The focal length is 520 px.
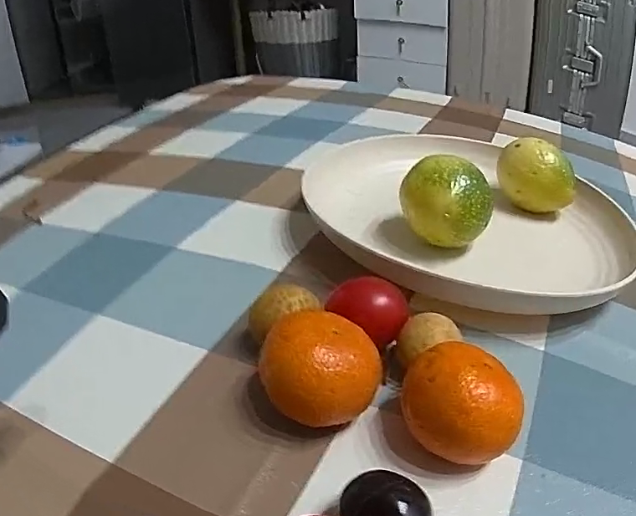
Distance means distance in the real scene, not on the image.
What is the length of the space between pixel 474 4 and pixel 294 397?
1850 millimetres

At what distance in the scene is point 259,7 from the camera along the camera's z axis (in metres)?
2.23

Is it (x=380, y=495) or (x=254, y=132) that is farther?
(x=254, y=132)

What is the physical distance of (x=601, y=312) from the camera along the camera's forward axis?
0.24 meters

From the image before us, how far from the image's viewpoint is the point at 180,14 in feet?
6.76

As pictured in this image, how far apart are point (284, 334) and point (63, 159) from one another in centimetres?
38.3

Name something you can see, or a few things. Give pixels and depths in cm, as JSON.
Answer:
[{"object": "tablecloth", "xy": [620, 498], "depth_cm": 14.7}]

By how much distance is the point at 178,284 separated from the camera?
251mm

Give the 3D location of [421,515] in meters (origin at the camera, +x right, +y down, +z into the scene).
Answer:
(0.029, 0.068, 0.124)

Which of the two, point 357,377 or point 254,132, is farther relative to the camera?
point 254,132

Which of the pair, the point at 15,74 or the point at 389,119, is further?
the point at 15,74

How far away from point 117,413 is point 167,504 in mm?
49

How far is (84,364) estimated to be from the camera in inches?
7.98

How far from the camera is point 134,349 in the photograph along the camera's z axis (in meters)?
0.21

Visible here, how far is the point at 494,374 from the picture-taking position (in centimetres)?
15.3

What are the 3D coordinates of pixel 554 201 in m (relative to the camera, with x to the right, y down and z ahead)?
(0.147, -0.044, 0.300)

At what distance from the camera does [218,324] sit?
0.735ft

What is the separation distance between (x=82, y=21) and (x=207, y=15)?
2.769 feet
